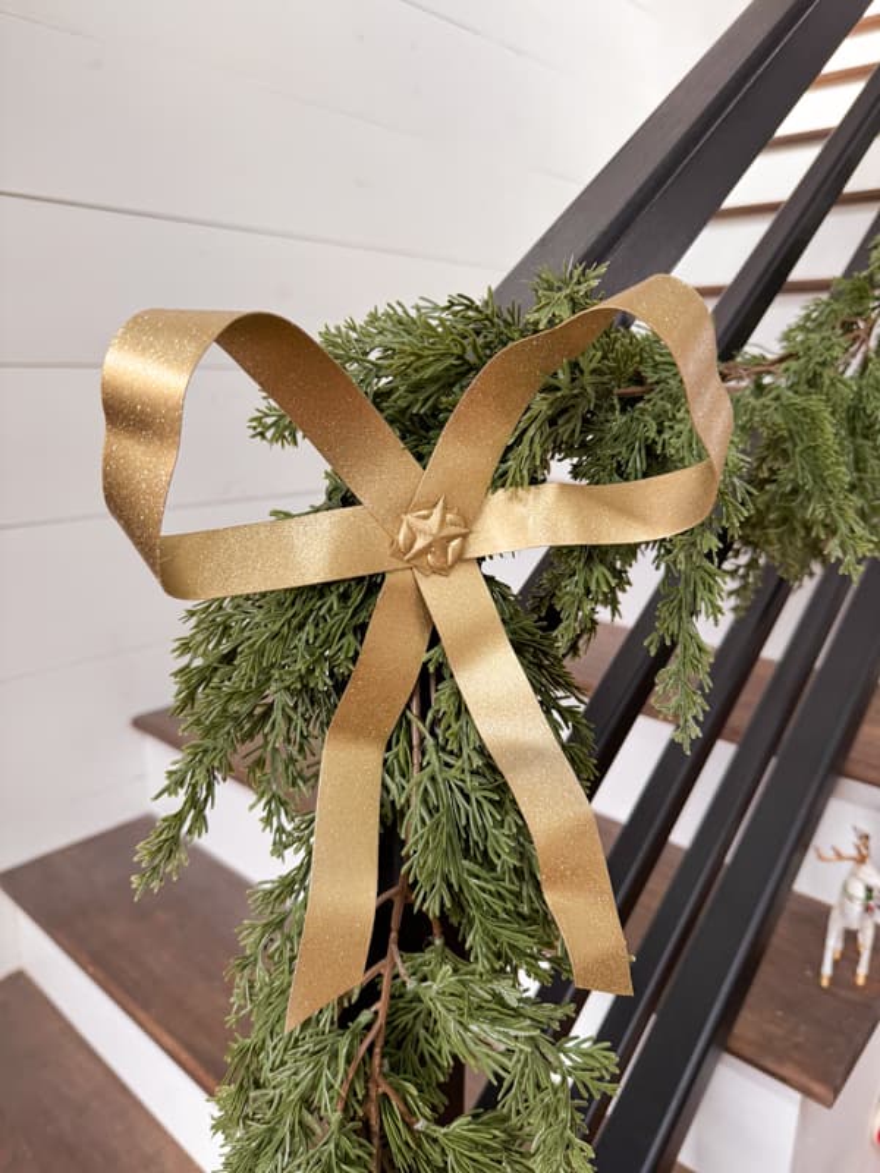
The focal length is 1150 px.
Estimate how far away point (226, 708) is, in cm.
61.8
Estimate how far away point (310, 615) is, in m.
0.617
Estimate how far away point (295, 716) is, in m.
0.620
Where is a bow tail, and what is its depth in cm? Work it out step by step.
Position in the image: (355, 799)
Opposite edges: (298, 1024), (404, 571)
Size in pixels = sqrt((404 - 298)^2 + (1024 - 571)^2) = 465 px
True size: about 24.0 cm
Depth = focal length * true size / size in pixels = 1150 * 24.0 / 465 = 59.4 cm
